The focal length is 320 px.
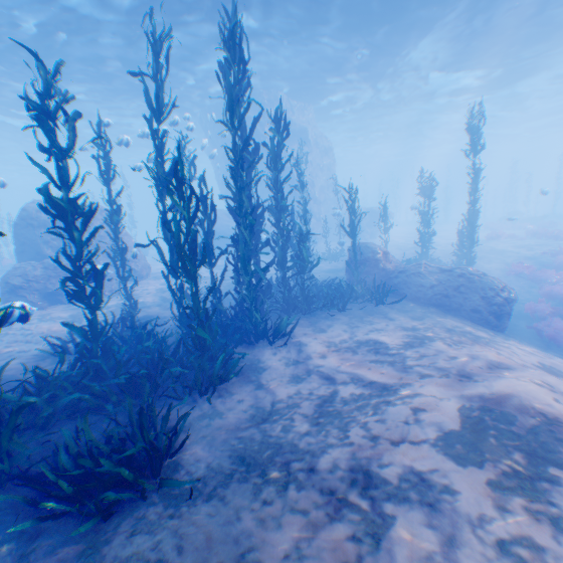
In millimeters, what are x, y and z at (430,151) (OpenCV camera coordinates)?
(29484, -25672, 64192)

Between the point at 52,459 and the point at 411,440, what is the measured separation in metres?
5.12

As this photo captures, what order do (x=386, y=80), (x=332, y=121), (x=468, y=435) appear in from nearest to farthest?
1. (x=468, y=435)
2. (x=386, y=80)
3. (x=332, y=121)

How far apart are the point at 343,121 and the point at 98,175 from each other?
5355 cm

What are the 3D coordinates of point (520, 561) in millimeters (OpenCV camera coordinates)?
(1690, 1984, 2267)

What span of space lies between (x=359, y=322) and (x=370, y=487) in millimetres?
6867

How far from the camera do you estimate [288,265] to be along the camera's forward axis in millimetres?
10401

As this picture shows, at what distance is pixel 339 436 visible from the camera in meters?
4.15

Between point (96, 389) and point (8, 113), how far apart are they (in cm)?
3252

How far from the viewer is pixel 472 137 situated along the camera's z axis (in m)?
14.7

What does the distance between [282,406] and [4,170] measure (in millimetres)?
68966

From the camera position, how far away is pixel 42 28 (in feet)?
51.2

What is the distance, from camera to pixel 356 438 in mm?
3987

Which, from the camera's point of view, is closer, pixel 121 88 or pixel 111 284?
pixel 111 284

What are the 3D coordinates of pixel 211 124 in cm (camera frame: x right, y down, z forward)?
(-640, -1437, 2956)

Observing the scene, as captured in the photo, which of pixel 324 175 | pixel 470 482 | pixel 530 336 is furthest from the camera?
pixel 324 175

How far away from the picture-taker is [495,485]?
2875 millimetres

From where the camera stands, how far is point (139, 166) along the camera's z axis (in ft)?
53.6

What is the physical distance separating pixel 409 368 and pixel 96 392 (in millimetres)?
5493

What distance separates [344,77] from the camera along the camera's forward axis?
24.3 m

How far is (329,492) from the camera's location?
323 centimetres

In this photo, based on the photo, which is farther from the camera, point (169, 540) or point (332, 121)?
point (332, 121)

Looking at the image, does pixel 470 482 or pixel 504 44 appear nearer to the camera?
pixel 470 482
